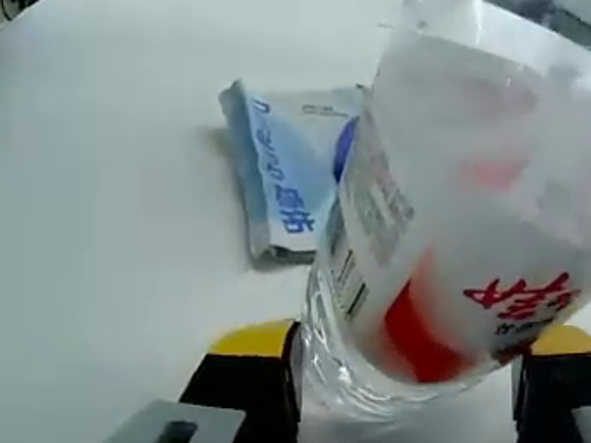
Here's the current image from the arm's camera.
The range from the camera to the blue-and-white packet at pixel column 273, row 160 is 7.2 inches.
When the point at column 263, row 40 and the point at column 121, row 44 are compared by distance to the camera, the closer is the point at column 121, row 44.
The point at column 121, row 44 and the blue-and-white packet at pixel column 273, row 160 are 7.9 inches apart.
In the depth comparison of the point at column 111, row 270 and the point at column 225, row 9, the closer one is the point at column 111, row 270.
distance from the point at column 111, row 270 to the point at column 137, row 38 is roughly 8.9 inches
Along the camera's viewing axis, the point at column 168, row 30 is 11.5 inches out.
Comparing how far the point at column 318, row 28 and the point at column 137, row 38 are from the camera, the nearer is the point at column 137, row 38.
